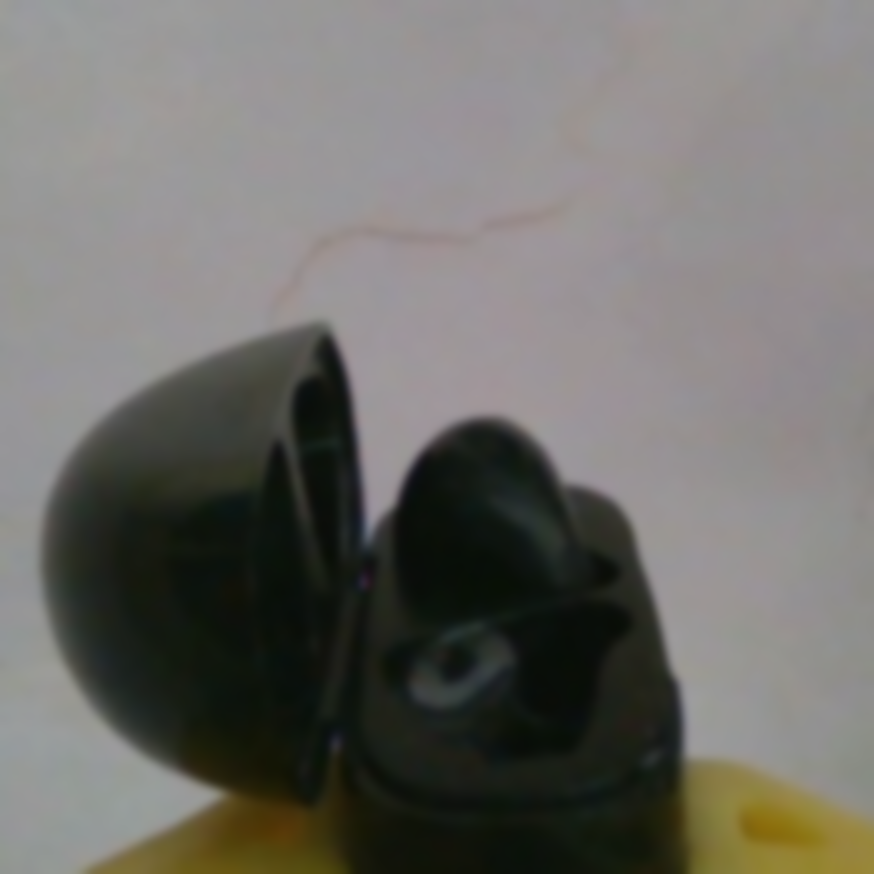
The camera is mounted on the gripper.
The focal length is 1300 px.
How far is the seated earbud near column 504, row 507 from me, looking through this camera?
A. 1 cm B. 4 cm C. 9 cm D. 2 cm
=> C
